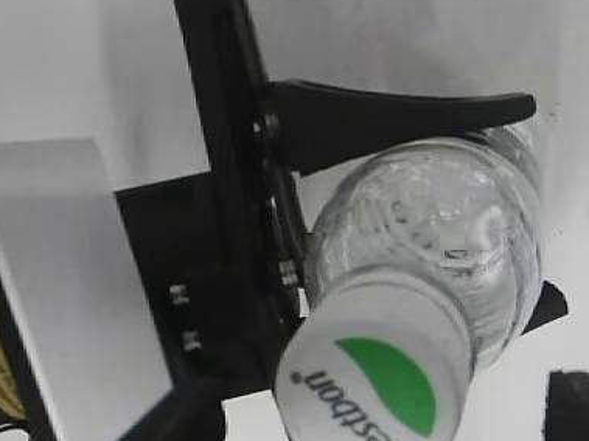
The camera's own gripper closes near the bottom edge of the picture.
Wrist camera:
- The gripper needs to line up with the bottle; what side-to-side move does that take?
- Right by 1.0 cm.
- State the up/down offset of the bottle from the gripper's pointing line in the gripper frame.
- Up by 0.4 cm.
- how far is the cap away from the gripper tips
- Around 0.9 cm.
